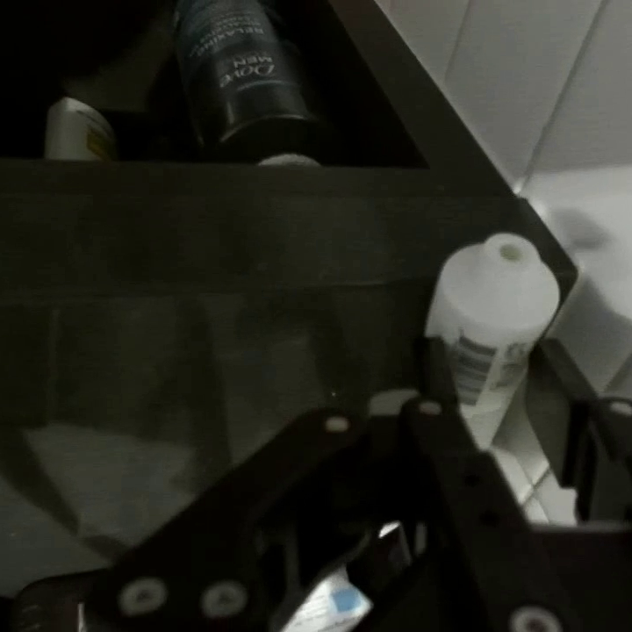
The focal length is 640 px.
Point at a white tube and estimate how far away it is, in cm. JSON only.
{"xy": [491, 316], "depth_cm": 15.3}
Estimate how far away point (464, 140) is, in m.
0.237
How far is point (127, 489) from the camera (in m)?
0.202
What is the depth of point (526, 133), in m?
0.213
